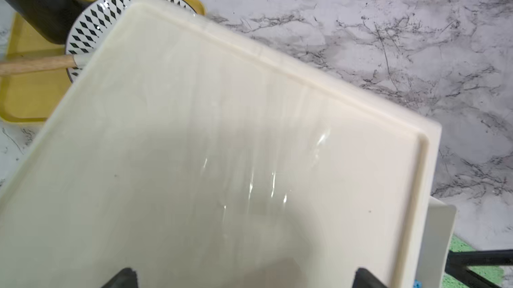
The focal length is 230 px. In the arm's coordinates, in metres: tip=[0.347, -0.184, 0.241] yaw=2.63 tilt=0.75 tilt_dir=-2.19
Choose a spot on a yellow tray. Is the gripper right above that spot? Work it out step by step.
Yellow tray: pixel (30, 93)
Where the gripper would land: (238, 274)
Error right in the image ≈ -0.291 m
Error up in the image ≈ 0.194 m
Image right, in the arm's axes = (cos(yaw), sin(yaw)) = (cos(2.63), sin(2.63)) = (-0.872, 0.490)
Image up, in the arm's axes = (-sin(yaw), cos(yaw)) = (-0.490, -0.872)
Move = error right × image right + error up × image up = -0.291 × (-0.872, 0.490) + 0.194 × (-0.490, -0.872) = (0.159, -0.312) m
New position = tip + move = (0.347, -0.184) + (0.159, -0.312) = (0.506, -0.496) m
Length of the move = √(0.159² + (-0.312)²) = 0.350 m
Lined up (within 0.02 m)? 0.350 ≥ 0.02, so no
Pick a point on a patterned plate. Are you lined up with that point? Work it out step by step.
Patterned plate: pixel (94, 23)
Where the gripper would land: (238, 274)
Error right in the image ≈ -0.202 m
Error up in the image ≈ 0.293 m
Image right, in the arm's axes = (cos(yaw), sin(yaw)) = (cos(2.63), sin(2.63)) = (-0.872, 0.490)
Image up, in the arm's axes = (-sin(yaw), cos(yaw)) = (-0.490, -0.872)
Move = error right × image right + error up × image up = -0.202 × (-0.872, 0.490) + 0.293 × (-0.490, -0.872) = (0.033, -0.354) m
New position = tip + move = (0.347, -0.184) + (0.033, -0.354) = (0.380, -0.538) m
Length of the move = √(0.033² + (-0.354)²) = 0.356 m
Lined up (within 0.02 m)? 0.356 ≥ 0.02, so no
